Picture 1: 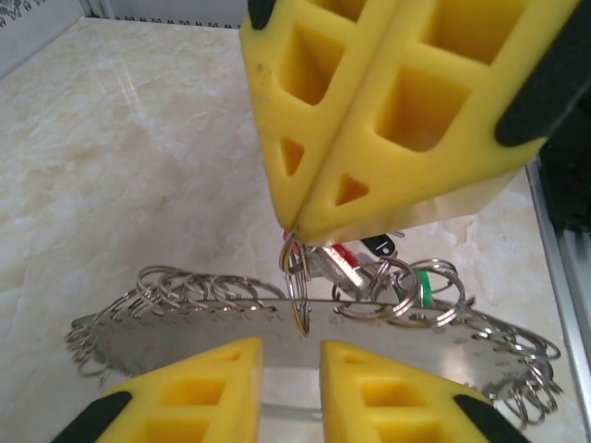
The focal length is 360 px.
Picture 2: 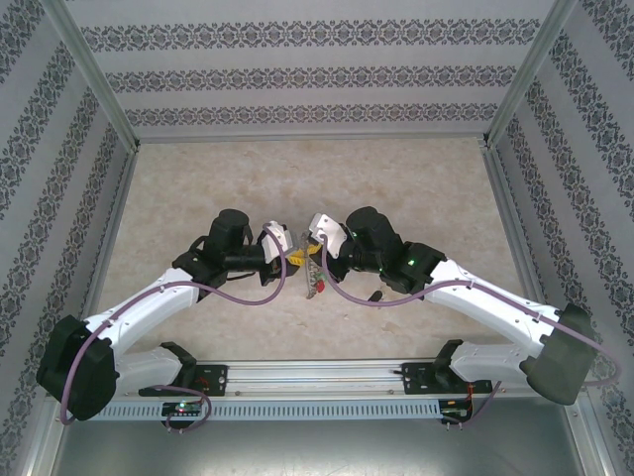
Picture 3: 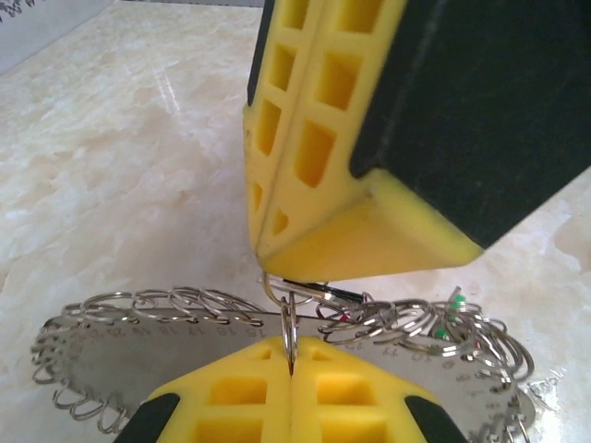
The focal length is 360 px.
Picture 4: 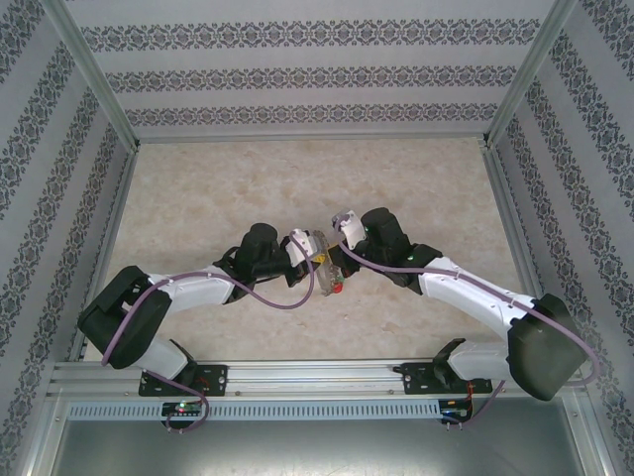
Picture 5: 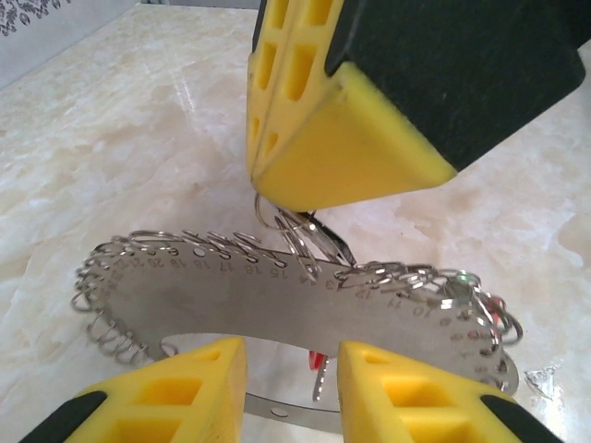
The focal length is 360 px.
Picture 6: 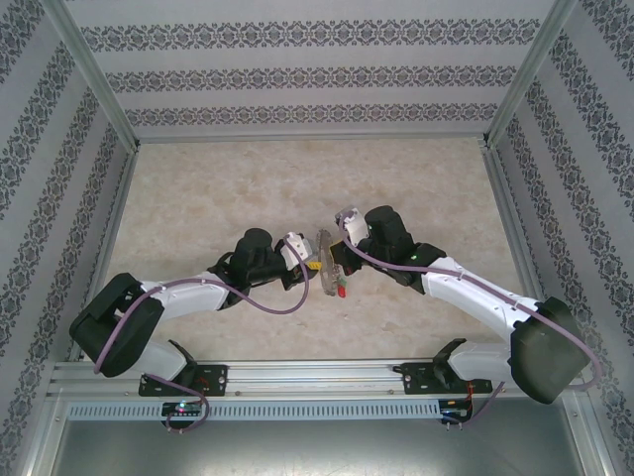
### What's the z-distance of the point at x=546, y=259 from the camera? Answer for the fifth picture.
Looks like 23.5 centimetres.

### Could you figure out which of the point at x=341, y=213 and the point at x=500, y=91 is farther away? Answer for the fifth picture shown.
My answer is the point at x=341, y=213.

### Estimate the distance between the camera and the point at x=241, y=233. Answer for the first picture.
34.1 centimetres.

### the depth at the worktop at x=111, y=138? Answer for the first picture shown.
It's 43.5 centimetres away.

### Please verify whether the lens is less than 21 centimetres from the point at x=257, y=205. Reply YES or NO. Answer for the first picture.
NO

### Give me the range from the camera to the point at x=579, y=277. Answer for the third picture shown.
Maybe 22.3 centimetres.

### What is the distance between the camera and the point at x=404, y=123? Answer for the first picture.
Approximately 6.3 centimetres.

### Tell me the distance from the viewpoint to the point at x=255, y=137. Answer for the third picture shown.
8.0 centimetres.

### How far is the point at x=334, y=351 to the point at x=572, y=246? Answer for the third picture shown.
Just about 23.6 centimetres.

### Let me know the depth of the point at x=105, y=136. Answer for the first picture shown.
Estimated at 43.8 centimetres.

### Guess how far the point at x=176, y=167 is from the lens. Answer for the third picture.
Approximately 32.0 centimetres.

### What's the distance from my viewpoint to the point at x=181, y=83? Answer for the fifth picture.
The depth is 43.1 centimetres.

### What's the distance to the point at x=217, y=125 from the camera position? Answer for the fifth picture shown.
Roughly 36.8 centimetres from the viewpoint.

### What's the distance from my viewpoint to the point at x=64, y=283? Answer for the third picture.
25.0 centimetres or so.

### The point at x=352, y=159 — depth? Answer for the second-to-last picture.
Close to 6.7 centimetres.

